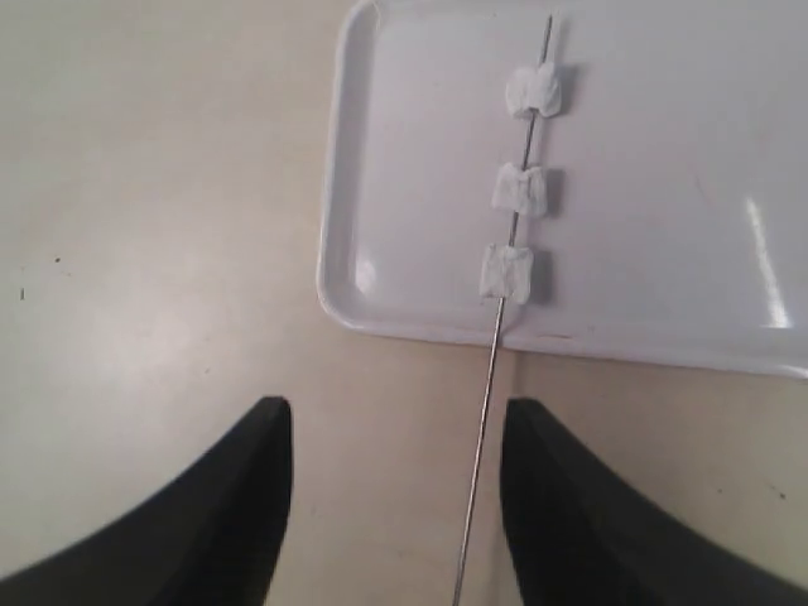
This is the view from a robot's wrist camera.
Please find the distance between the thin metal skewer and the gripper's fingertips.
(1) 0.269 m (2) 0.026 m (3) 0.057 m (4) 0.123 m
1
